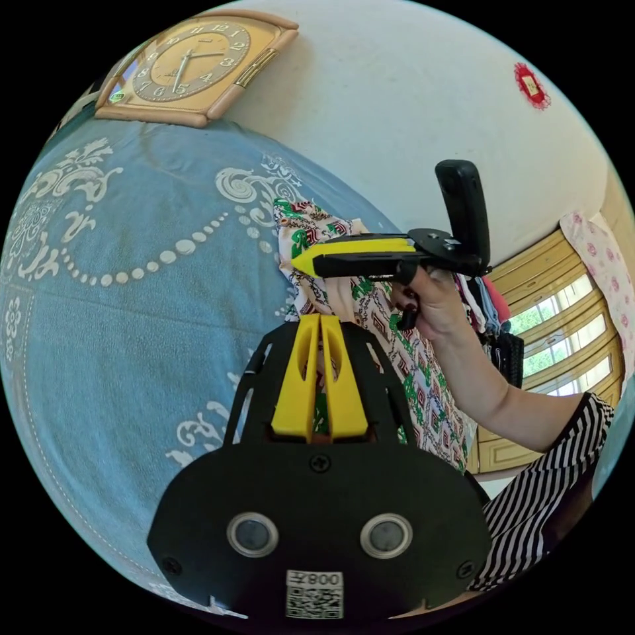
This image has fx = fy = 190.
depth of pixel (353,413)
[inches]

2.6 in

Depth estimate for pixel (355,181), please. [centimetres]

53.9 cm

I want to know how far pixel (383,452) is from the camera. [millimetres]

48 mm

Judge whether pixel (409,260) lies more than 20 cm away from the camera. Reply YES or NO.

NO

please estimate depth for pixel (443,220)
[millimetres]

729 mm

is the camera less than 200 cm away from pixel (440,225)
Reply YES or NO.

YES

